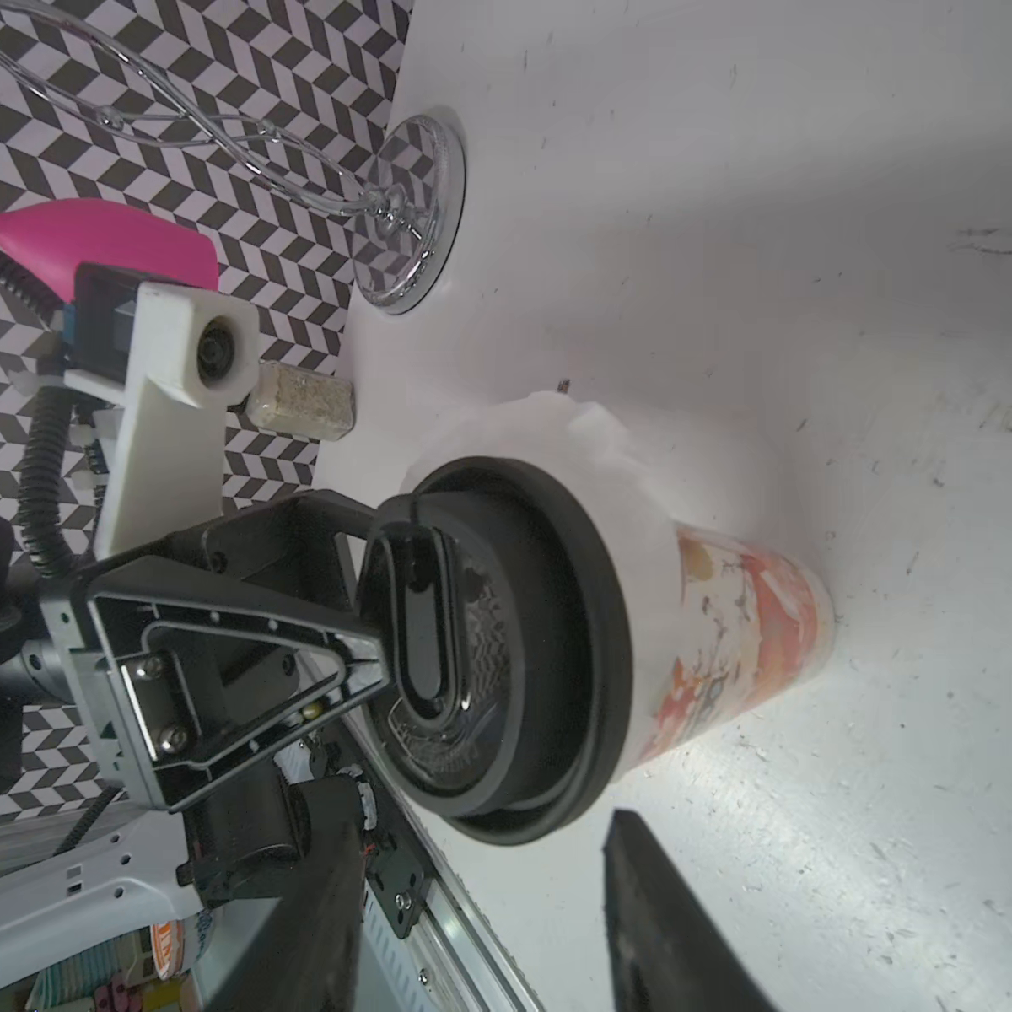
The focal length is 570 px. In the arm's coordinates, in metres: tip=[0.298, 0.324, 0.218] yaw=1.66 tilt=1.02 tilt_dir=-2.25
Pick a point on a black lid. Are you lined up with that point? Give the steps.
Black lid: at (516, 650)
Going straight down, the gripper lands at: (431, 840)
Gap right in the image ≈ 0.004 m
Gap up in the image ≈ 0.029 m
Image right, in the arm's axes = (cos(yaw), sin(yaw)) = (cos(1.66), sin(1.66)) = (-0.089, 0.996)
Image up, in the arm's axes = (-sin(yaw), cos(yaw)) = (-0.996, -0.089)
Move = gap right × image right + gap up × image up = 0.004 × (-0.089, 0.996) + 0.029 × (-0.996, -0.089) = (-0.029, 0.001) m
Goal = tip + move = (0.298, 0.324) + (-0.029, 0.001) = (0.269, 0.325) m
Distance to move = √((-0.029)² + 0.001²) = 0.029 m
Lined up (within 0.02 m)? 0.029 ≥ 0.02, so no
